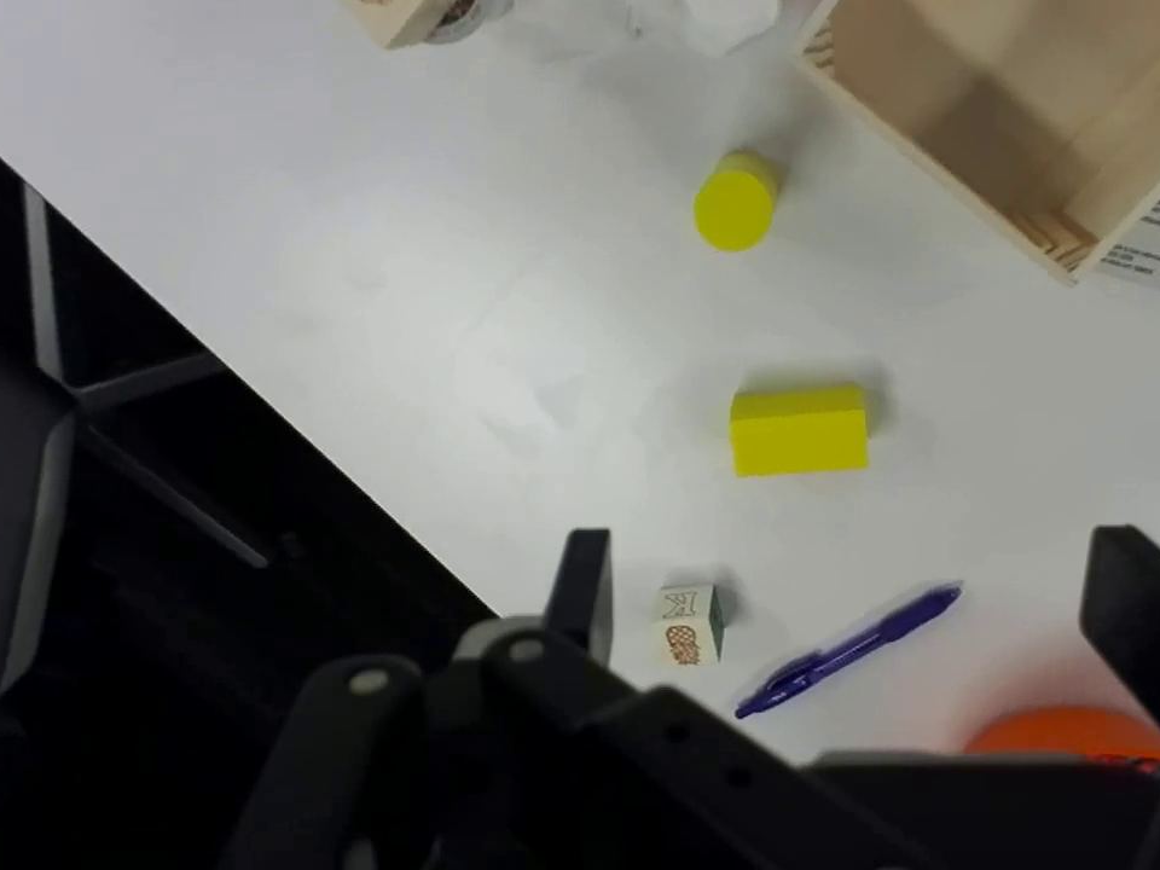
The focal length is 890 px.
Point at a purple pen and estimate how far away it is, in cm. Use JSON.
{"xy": [850, 649], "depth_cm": 46.2}
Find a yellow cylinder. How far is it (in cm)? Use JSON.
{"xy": [736, 207], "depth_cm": 31.9}
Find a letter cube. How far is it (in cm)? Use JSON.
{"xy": [689, 625], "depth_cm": 43.0}
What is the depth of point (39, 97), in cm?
39.6
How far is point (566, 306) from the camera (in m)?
0.405
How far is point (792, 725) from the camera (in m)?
0.493
